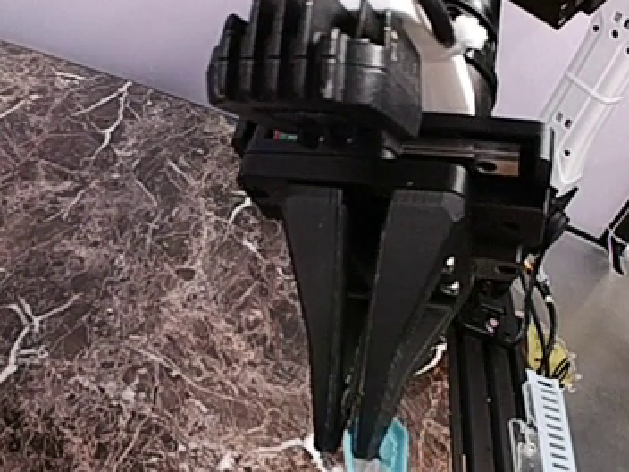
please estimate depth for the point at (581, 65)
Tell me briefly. Looking through the camera, the point at (581, 65) is about 47.5 centimeters away.
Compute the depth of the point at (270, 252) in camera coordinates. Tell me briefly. Relative to the camera, the point at (270, 252) sits at a depth of 56.0 centimeters.
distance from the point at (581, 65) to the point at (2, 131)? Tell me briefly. The 3D distance between the point at (581, 65) and the point at (2, 131) comes to 54.5 centimeters.
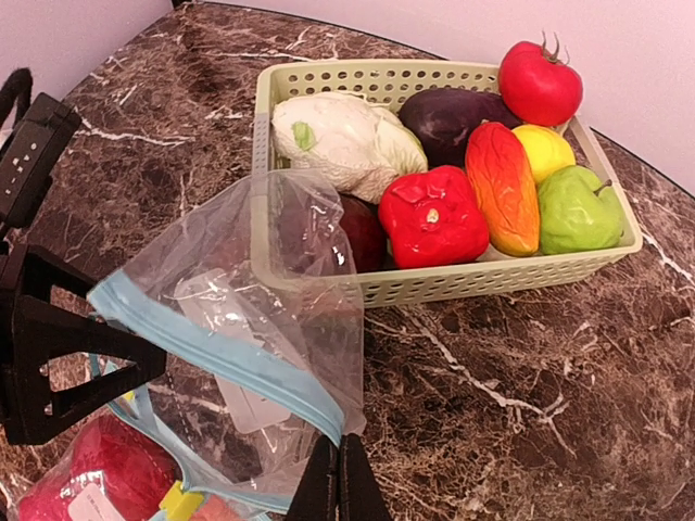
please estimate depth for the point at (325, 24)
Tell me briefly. Looking through the camera, the point at (325, 24) is about 47.1 centimeters away.
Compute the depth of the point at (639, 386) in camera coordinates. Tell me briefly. Relative to the camera, the point at (639, 386) sits at a depth of 25.5 centimeters.
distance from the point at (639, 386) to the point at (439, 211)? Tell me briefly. The 3D distance between the point at (639, 386) and the point at (439, 211) comes to 26.5 centimeters.
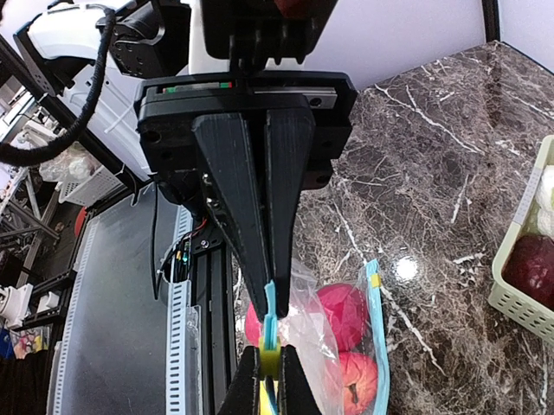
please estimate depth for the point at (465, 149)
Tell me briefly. Looking through the camera, the point at (465, 149) is about 37.6 centimeters away.
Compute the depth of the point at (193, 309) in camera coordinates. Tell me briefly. Relative to the camera, the point at (193, 309) sits at a depth of 43.2 centimeters.
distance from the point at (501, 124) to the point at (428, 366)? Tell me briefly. The 3D distance between the point at (501, 124) and the point at (428, 366) comes to 38.3 centimeters.
